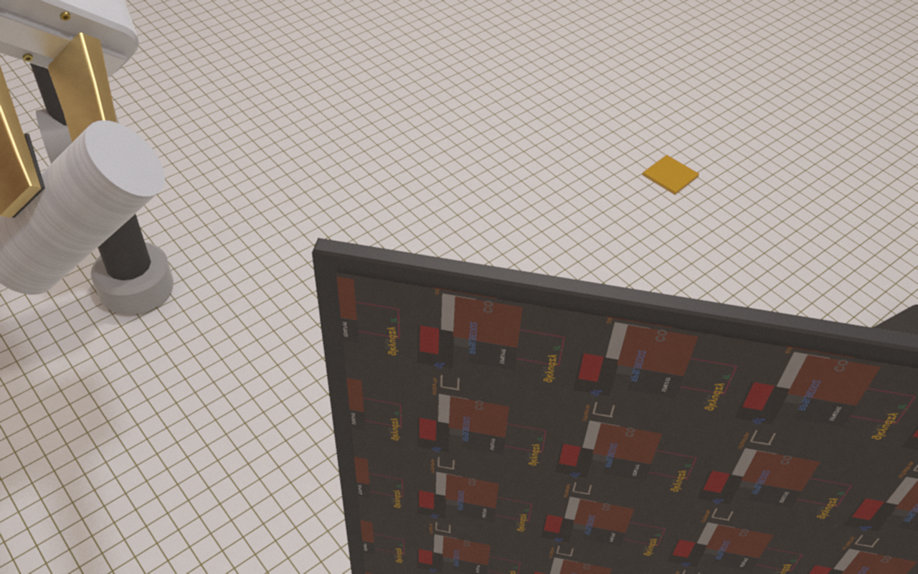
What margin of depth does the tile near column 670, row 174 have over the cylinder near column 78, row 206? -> Approximately 63.0 cm.
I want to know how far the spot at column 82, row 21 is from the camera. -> Somewhere near 44.7 cm.
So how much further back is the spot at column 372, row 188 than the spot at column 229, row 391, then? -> 18.5 cm behind.
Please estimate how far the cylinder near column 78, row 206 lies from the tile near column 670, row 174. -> 74.9 cm or so.
